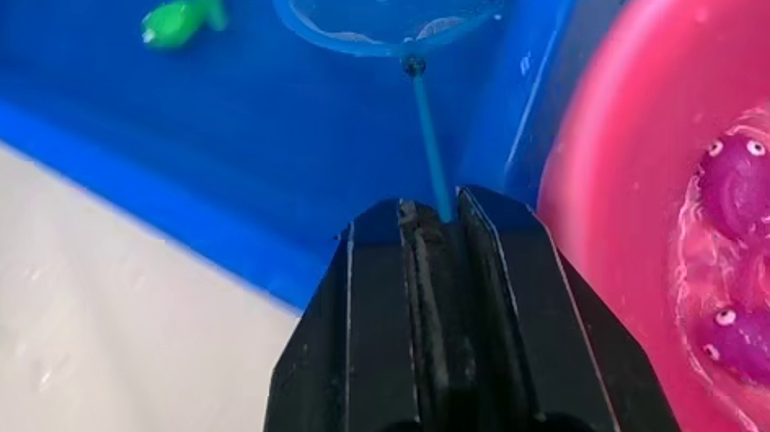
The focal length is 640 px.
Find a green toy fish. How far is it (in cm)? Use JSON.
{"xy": [168, 26], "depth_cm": 22.3}
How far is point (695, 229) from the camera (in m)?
0.14
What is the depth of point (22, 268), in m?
0.30
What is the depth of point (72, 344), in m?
0.28
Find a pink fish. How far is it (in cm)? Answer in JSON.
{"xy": [761, 344], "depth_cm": 13.2}
